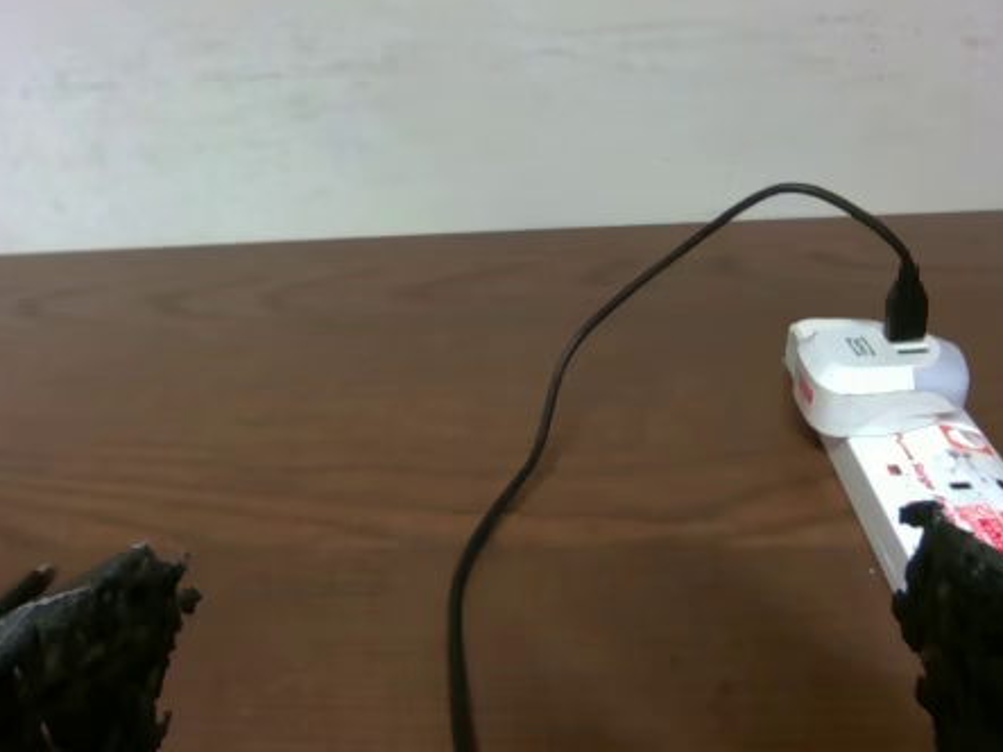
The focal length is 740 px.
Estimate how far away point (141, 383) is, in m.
0.46
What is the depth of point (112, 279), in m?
0.60
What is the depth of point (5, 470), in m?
0.40
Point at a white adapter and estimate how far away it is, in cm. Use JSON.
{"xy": [879, 390], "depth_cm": 32.0}
